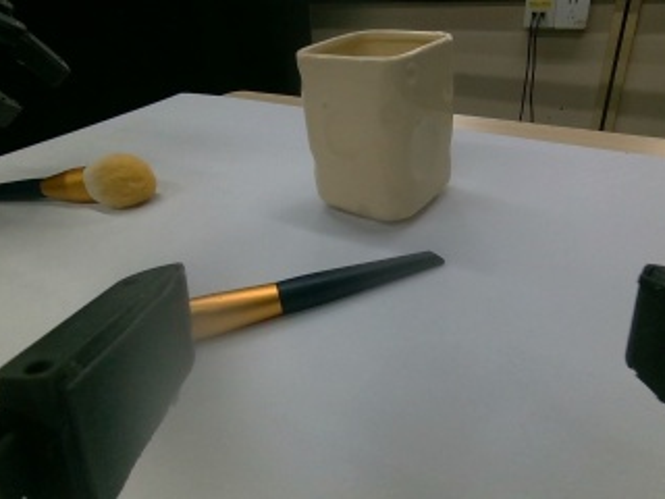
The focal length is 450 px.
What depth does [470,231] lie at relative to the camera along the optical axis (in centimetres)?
28.7

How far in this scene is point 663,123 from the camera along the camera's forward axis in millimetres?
1221

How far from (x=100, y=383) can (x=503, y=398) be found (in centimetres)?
16.4

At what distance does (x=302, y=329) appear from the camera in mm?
233

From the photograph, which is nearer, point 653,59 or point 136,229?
point 136,229

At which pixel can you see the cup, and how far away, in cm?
(379, 119), 26.0 cm

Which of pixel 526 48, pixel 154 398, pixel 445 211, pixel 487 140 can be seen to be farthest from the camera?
pixel 526 48

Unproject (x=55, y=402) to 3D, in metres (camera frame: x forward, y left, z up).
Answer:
(0.056, 0.033, -0.018)

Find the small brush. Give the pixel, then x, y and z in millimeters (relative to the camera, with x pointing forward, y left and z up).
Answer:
[333, 283], at (245, -1, -18)

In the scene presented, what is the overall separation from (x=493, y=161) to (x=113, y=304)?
353mm

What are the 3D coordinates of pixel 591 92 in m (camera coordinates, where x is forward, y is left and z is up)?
(1.284, -0.772, 0.469)

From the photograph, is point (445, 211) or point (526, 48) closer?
point (445, 211)

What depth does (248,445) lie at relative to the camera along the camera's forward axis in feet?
0.599

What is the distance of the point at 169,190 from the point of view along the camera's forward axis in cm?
39.8

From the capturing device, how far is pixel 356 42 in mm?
319

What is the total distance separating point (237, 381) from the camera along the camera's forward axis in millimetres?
211

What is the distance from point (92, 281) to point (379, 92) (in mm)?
212

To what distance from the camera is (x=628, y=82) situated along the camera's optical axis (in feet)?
4.006

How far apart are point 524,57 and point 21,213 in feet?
4.521
